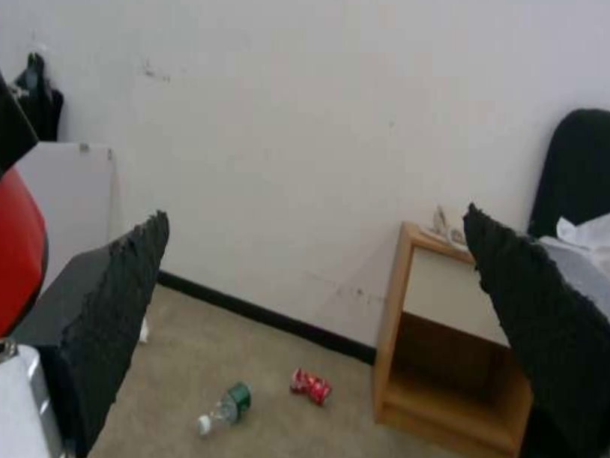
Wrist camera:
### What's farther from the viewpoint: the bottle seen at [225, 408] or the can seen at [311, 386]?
The can

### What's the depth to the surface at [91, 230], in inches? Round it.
58 in

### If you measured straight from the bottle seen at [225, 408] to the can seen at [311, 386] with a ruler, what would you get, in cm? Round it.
30 cm

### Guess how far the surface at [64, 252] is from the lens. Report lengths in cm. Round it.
133 cm

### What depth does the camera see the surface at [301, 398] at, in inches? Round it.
45 in

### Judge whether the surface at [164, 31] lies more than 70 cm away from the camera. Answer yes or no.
Yes

